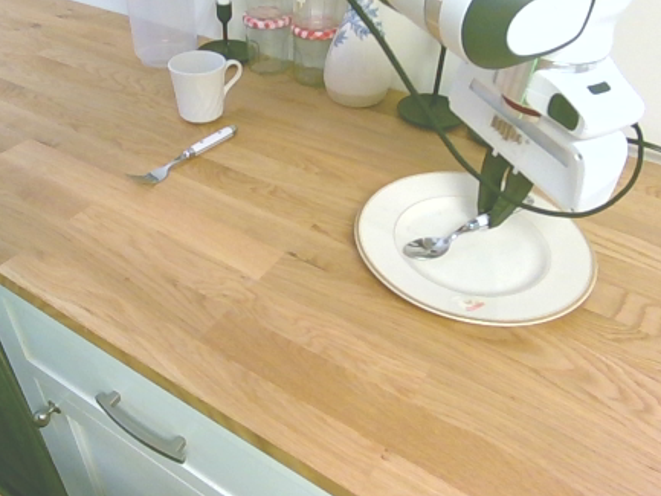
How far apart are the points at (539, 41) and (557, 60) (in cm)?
7.0
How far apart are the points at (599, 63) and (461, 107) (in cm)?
16.1
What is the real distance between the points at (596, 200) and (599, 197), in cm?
0.3
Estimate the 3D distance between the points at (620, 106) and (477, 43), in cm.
14.7
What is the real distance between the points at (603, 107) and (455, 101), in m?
0.182
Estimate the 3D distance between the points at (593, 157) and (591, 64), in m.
0.075
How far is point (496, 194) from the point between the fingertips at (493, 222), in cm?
4.1
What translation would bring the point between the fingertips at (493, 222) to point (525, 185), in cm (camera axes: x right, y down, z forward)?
0.9, -3.7, -6.3
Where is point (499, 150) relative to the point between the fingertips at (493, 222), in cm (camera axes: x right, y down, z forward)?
-1.5, -7.3, -5.7
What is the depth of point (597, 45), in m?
0.474
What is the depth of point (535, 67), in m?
0.494
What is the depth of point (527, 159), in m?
0.561
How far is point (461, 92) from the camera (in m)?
0.626
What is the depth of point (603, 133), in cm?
47.6
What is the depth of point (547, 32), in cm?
42.2
